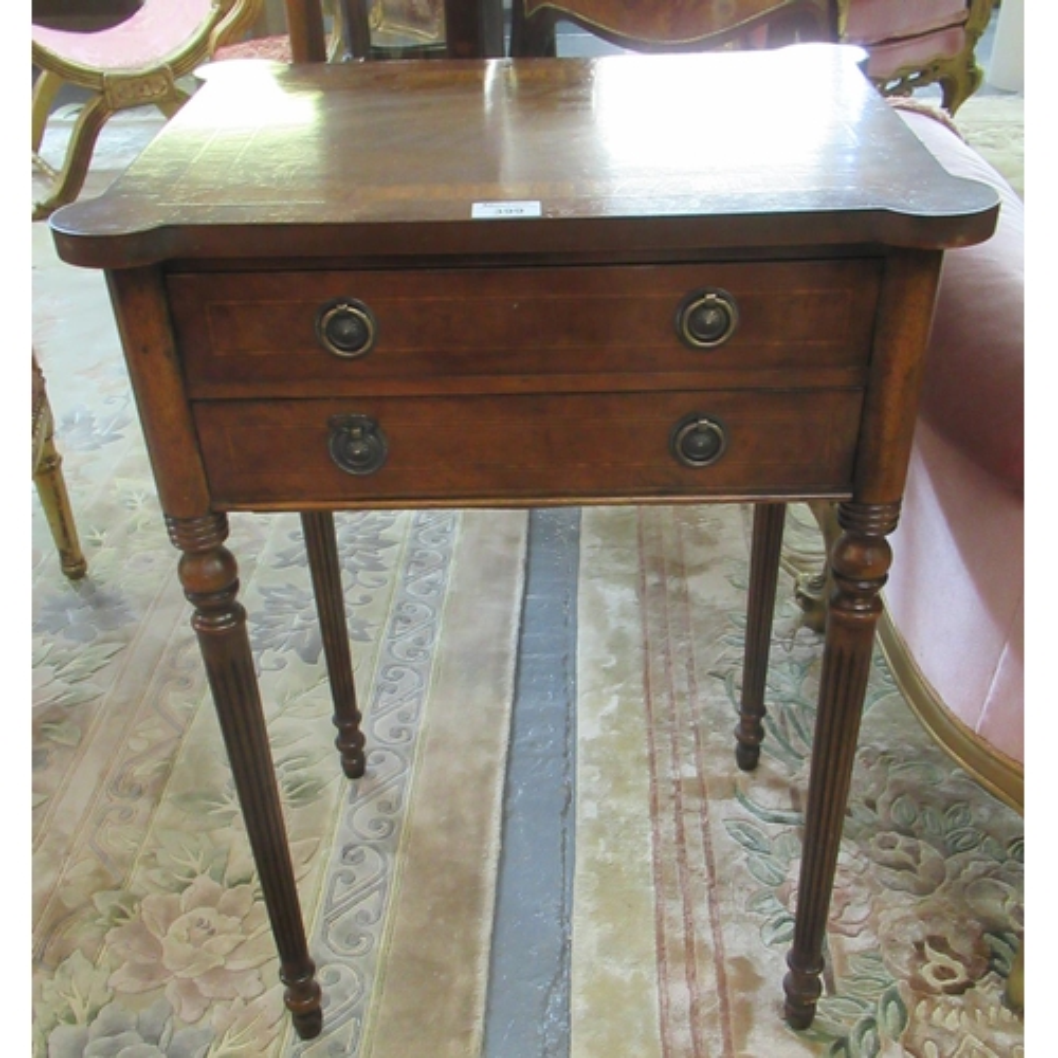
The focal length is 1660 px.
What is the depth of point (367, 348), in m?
0.849
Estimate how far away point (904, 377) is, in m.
0.850
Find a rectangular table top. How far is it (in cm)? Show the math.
Position in the image: (530, 159)
Edge pixels: (53, 216), (993, 191)
Size in the image = sqrt((993 - 53)**2 + (216 - 191)**2) = 940 px
Real size ~ 50.0 cm
Depth = focal length * real size / size in the image = 1660 * 50.0 / 940 = 88.3 cm
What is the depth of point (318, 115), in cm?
98.7
